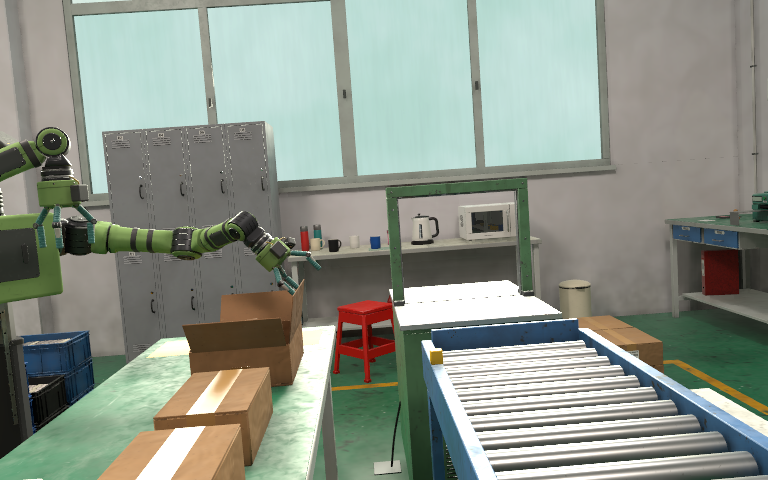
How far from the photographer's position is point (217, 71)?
5137 mm

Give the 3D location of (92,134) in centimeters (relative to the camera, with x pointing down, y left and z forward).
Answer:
(-86.9, 240.1, 513.9)

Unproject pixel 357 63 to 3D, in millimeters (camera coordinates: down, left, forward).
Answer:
(-1464, 220, 5176)

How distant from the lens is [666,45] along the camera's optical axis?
5.21 meters

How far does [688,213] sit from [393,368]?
295.8 centimetres

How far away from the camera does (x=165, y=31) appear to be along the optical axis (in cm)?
509.6

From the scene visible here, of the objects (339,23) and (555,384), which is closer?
(555,384)

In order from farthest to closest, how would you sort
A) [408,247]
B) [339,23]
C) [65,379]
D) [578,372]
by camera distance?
[339,23] > [408,247] > [65,379] > [578,372]

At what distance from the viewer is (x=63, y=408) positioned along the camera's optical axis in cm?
303.5

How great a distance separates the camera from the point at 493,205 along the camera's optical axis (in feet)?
15.87

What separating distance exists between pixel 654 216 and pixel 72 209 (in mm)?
4875

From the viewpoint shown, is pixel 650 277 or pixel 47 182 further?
pixel 650 277

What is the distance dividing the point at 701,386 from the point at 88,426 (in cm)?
330.3

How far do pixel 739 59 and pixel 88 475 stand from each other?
5717mm

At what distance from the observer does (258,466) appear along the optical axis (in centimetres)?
106.7

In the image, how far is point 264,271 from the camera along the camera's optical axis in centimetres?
473.3

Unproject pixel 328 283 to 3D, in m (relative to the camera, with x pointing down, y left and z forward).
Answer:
(0.367, 0.468, 5.262)

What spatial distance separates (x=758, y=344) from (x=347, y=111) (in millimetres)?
3488

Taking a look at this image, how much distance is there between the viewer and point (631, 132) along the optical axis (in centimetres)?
526.1

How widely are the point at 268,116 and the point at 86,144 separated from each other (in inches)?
59.15

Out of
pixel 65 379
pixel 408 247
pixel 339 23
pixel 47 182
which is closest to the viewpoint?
pixel 47 182

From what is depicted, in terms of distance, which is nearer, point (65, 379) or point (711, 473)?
point (711, 473)

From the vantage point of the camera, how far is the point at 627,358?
4.817ft
